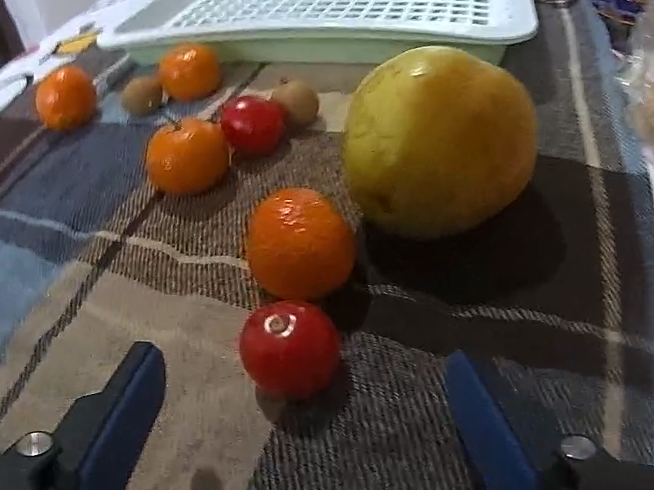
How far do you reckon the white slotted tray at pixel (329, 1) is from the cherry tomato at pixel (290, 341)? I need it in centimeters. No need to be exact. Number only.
32
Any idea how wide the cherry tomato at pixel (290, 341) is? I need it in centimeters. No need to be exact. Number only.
3
